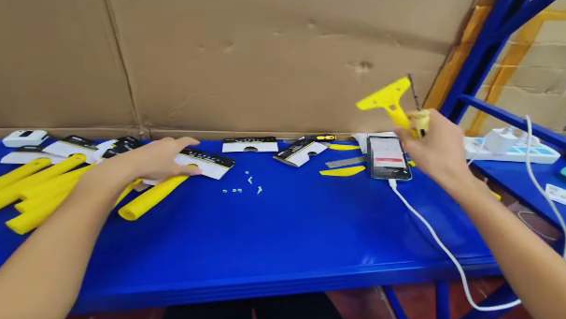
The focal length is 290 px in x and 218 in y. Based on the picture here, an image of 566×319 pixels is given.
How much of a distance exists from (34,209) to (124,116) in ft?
0.944

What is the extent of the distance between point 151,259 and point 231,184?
0.576 ft

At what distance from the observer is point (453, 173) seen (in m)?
0.359

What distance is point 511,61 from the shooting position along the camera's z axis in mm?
577

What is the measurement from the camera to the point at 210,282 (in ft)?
1.424

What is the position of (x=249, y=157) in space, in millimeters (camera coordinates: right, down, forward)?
(-63, -10, 593)

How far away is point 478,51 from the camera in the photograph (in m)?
0.537

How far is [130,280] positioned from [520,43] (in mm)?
856

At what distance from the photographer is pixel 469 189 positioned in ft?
1.142

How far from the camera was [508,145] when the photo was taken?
2.048ft

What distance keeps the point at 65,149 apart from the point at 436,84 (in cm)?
75.0

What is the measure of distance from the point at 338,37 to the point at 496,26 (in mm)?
300

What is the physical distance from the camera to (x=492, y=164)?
66.6cm

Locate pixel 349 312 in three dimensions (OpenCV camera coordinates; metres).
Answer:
(0.247, 0.718, 1.125)

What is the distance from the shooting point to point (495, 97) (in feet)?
2.121

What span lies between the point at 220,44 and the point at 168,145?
250mm

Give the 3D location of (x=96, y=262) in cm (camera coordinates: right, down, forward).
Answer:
(-23.1, 16.6, 40.5)

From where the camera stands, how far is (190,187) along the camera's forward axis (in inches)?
19.55
